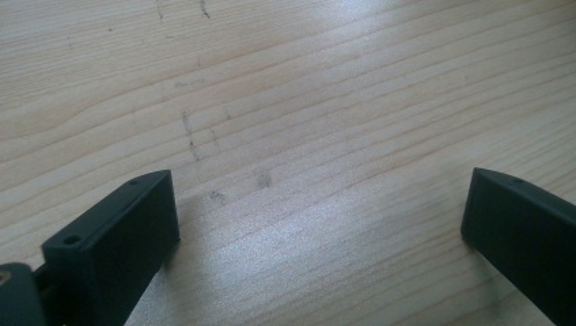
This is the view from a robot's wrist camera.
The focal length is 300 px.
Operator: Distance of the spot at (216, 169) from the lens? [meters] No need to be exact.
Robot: roughly 0.11 m
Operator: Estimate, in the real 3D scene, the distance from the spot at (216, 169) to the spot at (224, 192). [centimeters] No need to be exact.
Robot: roughly 1 cm
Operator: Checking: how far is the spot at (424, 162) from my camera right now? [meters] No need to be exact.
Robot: roughly 0.11 m
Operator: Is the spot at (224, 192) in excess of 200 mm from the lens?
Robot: no
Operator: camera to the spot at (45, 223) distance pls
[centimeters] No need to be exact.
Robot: roughly 11 cm
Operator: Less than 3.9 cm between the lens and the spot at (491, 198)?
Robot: no
